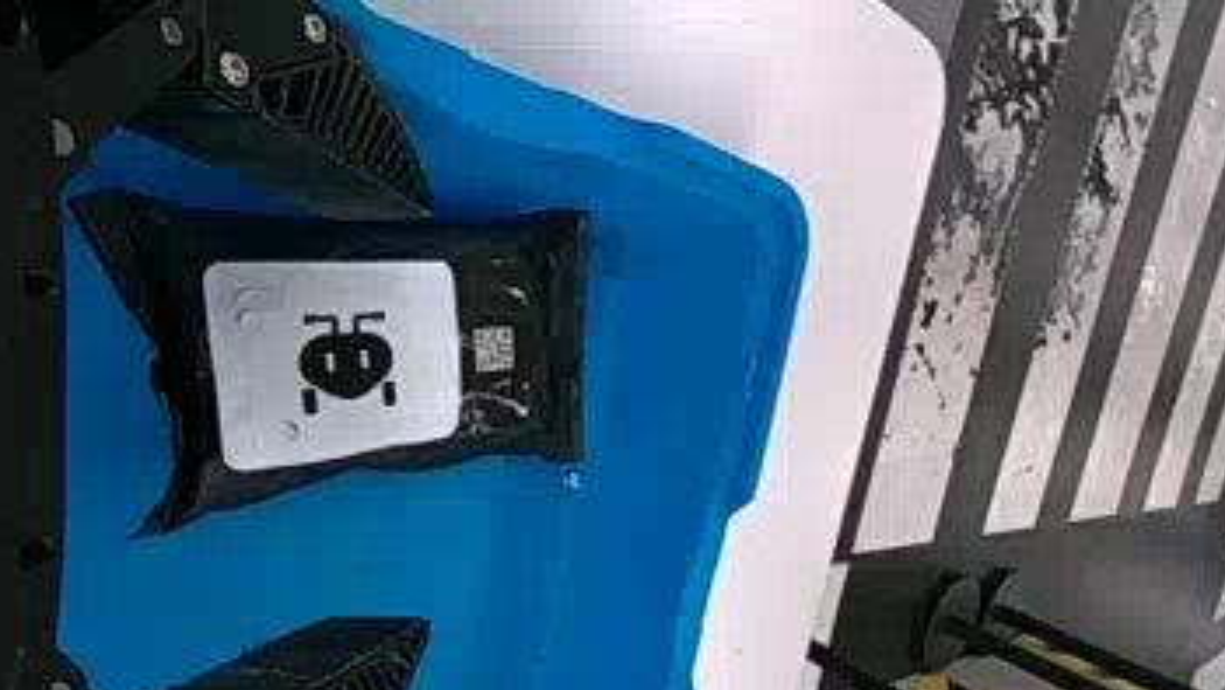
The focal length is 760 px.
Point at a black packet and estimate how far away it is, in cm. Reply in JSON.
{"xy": [516, 260], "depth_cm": 24.7}
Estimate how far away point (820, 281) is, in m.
0.404
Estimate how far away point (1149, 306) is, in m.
2.942
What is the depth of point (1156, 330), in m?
3.057
